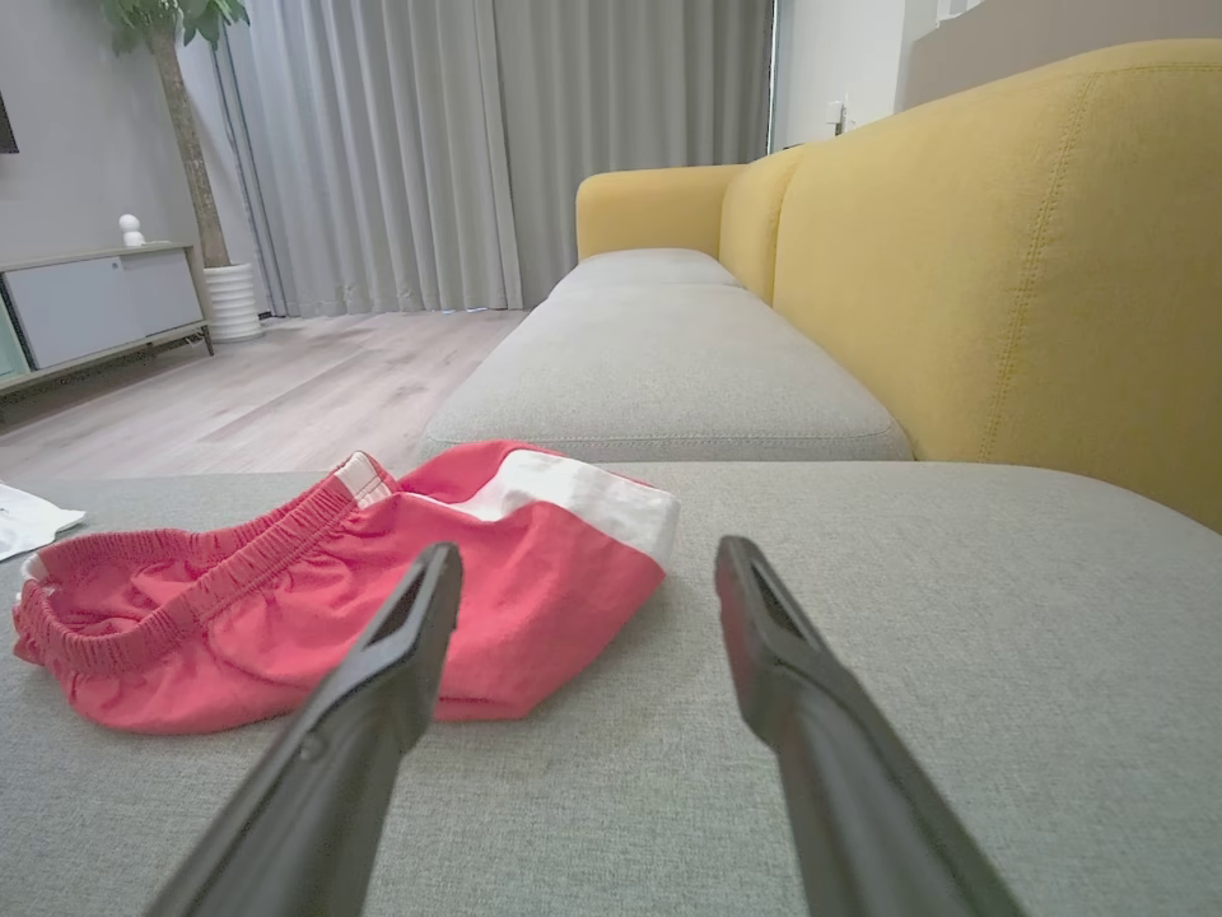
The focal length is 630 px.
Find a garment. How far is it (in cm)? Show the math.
Position in the image: (186, 628)
Edges: (18, 602), (662, 572)
Span in pixels = √((662 - 18)² + (602 - 572)²) = 645 px
Actual span ≈ 28.1 cm
Depth = focal length · actual span / span in pixels = 630 · 28.1 / 645 = 27.4 cm
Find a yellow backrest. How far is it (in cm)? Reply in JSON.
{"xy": [1073, 240], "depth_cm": 51.4}
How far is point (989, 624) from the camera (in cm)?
29.6
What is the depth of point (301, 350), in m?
2.85
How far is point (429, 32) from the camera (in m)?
3.15
